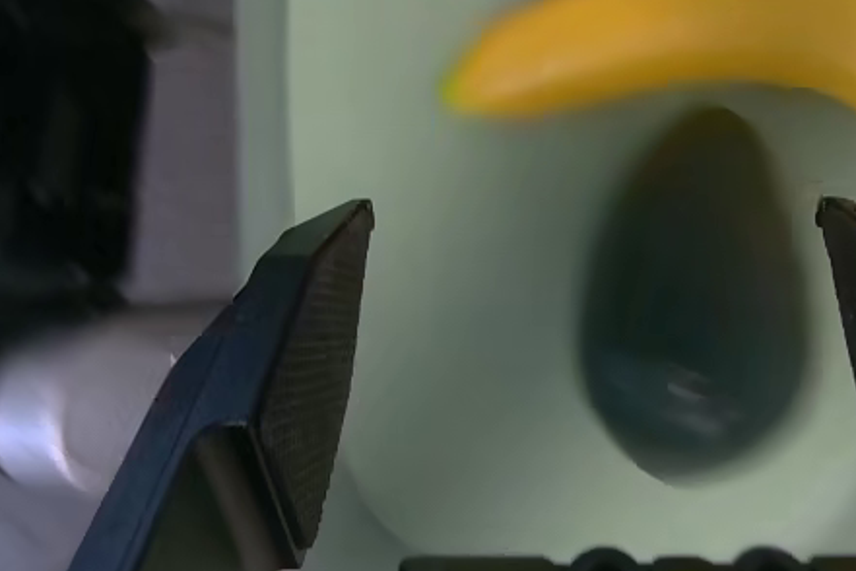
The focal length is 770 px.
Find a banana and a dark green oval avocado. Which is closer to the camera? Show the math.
Banana: pixel (829, 24), depth ≈ 19.4 cm
Dark green oval avocado: pixel (691, 356), depth ≈ 21.4 cm
Comparison: 19.4 < 21.4
Answer: banana
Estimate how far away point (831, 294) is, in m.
0.21
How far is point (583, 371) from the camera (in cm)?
21.6
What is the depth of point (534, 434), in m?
0.22
